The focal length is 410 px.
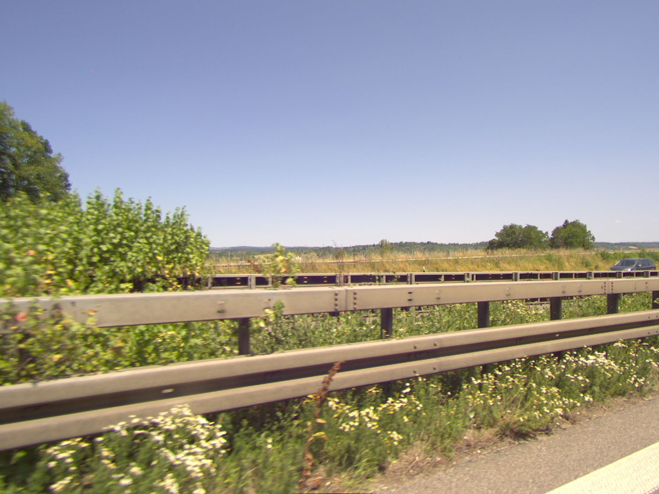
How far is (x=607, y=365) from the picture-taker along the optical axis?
13.6ft

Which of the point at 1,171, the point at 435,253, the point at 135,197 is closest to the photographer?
the point at 135,197

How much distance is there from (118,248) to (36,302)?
7.10ft

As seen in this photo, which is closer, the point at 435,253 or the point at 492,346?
the point at 492,346

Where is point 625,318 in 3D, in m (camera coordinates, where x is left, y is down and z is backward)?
(-3.82, 0.88, -5.17)

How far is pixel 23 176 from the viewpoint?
6729 centimetres

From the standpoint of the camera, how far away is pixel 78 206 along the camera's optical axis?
4242mm

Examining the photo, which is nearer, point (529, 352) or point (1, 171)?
point (529, 352)

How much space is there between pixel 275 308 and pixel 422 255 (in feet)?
109

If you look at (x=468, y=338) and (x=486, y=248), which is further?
(x=486, y=248)

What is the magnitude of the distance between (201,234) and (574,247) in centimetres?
5340

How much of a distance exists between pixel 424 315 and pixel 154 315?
11.8ft

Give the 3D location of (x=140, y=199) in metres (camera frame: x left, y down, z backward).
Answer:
(2.16, -0.52, -4.68)

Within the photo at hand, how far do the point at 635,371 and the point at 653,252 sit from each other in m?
65.2

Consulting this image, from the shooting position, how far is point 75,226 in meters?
4.19

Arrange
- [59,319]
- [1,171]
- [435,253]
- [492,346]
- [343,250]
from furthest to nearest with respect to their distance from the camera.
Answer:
[1,171], [435,253], [343,250], [492,346], [59,319]

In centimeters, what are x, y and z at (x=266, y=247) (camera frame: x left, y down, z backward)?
(47, 0, -307)

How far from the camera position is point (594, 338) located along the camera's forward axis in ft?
15.5

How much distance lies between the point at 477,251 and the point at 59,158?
72.3 m

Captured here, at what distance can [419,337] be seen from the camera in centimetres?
337

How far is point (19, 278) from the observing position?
2.41m

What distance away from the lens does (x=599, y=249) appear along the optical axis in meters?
50.7

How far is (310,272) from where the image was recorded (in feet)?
19.6
